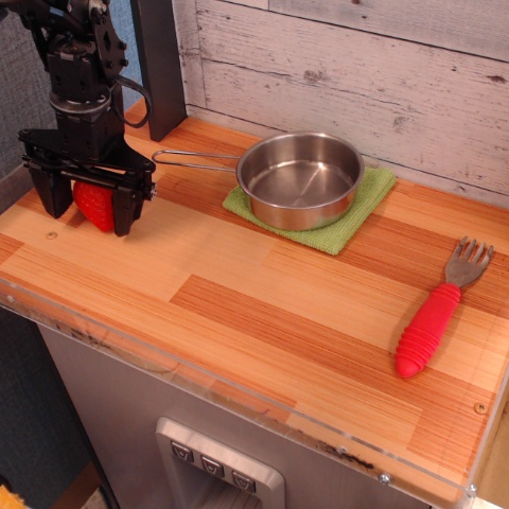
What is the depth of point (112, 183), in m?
0.47
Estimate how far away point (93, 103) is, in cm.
42.1
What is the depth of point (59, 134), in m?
0.44
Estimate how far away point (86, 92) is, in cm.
41.4
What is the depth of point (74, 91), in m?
0.41
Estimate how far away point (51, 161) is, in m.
0.47
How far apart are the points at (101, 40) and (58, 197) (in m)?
0.15
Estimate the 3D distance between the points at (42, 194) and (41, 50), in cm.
11.8
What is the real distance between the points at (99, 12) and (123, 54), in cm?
5.7
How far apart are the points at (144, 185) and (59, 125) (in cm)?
7.0
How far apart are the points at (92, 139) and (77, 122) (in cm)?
1.5
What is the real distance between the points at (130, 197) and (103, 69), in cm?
9.6
